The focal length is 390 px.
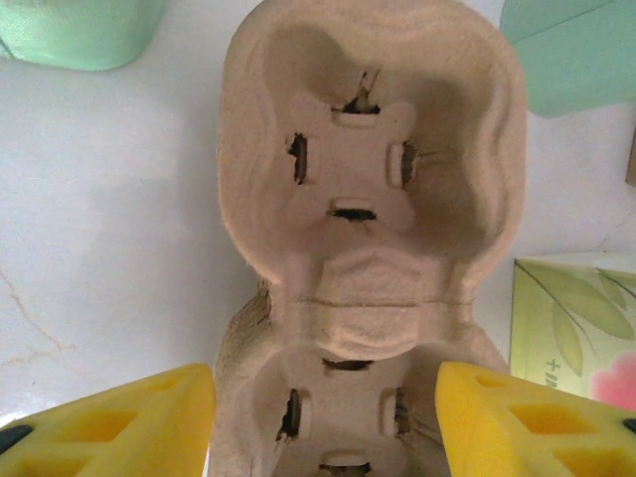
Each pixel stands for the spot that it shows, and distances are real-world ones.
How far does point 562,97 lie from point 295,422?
26.3cm

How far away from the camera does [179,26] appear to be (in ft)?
0.600

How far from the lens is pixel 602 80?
9.13 inches

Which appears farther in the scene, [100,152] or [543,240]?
[543,240]

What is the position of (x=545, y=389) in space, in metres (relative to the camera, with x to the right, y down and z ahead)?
(0.044, 0.029, 0.075)

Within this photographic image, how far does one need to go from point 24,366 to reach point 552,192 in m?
0.351

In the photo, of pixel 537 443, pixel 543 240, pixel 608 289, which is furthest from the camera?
pixel 543 240

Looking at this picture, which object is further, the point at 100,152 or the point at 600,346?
the point at 600,346

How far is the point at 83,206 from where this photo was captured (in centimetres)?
17.3

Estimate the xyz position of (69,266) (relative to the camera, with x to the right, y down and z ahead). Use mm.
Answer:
(-111, 13, 172)

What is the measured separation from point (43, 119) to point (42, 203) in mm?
35

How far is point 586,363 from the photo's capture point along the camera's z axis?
0.246 metres

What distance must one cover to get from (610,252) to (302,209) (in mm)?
332

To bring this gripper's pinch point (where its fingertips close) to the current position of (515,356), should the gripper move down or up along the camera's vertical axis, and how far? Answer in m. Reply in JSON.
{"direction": "down", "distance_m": 0.054}

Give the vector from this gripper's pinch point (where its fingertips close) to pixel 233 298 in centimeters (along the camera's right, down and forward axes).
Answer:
(-4.6, -0.3, 11.1)

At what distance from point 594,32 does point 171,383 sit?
272 mm

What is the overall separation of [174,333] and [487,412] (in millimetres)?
163

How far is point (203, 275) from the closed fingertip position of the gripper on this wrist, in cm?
12.1

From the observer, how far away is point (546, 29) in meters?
0.239

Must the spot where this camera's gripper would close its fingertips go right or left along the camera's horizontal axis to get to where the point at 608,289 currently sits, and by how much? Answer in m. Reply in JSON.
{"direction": "right", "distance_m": 0.175}

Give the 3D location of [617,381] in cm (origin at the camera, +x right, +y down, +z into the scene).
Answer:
(17.7, 8.5, 22.9)

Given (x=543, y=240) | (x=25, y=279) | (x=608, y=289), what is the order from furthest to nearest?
1. (x=543, y=240)
2. (x=608, y=289)
3. (x=25, y=279)

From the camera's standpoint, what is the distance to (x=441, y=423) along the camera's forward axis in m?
0.090

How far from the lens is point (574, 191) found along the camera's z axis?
0.315 meters

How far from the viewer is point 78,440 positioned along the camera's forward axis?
0.212 ft

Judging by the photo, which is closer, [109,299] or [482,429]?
[482,429]

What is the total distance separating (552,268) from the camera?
0.269 m
